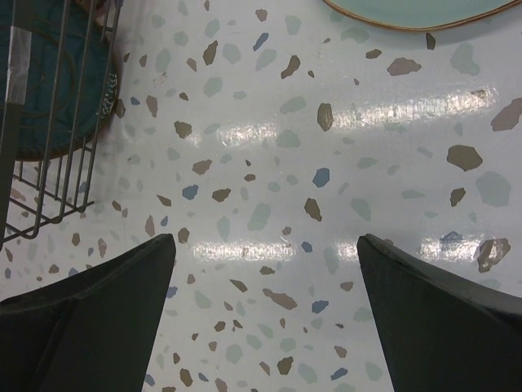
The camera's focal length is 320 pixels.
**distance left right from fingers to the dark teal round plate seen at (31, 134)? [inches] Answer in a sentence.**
Laterally, the dark teal round plate seen at (31, 134) lies away from the gripper tips by 7.7 inches to the left.

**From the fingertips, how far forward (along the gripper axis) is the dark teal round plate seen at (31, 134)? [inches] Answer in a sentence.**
Ignoring sideways offset, the dark teal round plate seen at (31, 134) is ahead of the fingertips along the tool axis by 5.1 inches.

